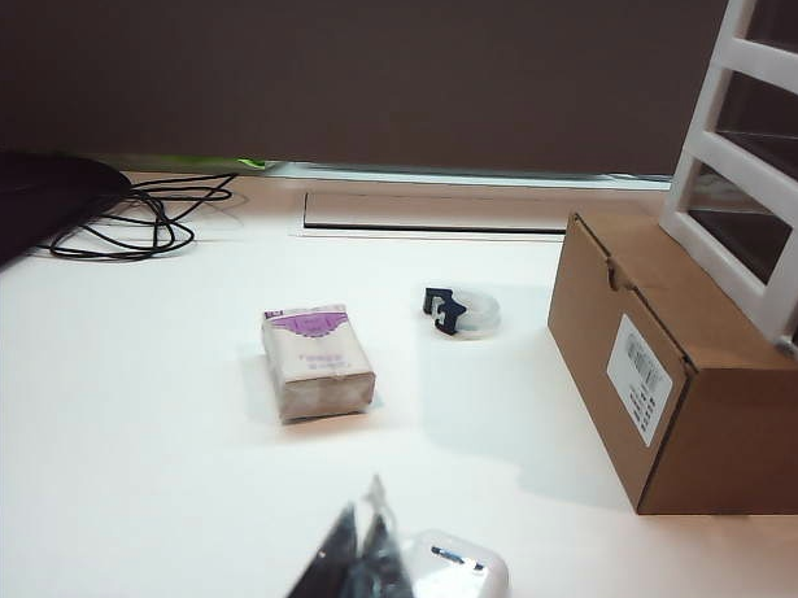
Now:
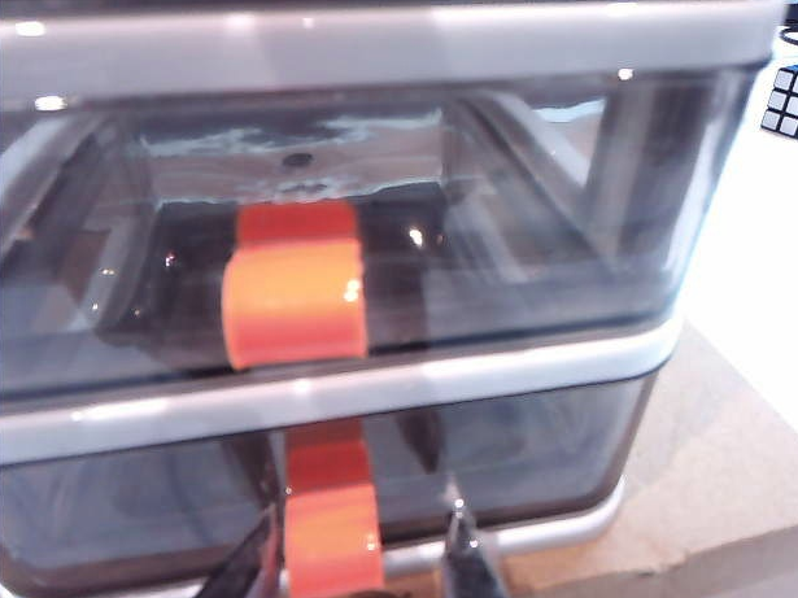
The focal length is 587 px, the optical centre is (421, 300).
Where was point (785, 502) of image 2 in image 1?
out of view
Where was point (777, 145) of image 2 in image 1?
out of view
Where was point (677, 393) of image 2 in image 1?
out of view
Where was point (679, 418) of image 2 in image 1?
out of view
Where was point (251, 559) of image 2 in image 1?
on the gripper
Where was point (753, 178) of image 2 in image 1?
out of view
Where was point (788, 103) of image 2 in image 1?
out of view
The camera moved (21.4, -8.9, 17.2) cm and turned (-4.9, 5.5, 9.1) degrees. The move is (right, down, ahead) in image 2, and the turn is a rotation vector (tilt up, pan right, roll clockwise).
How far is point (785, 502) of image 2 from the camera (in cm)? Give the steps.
In image 1: out of view, so can't triangulate
Depth ≈ 13.9 cm
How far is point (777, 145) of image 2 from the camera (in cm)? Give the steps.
In image 1: out of view, so can't triangulate
Depth ≈ 58.0 cm
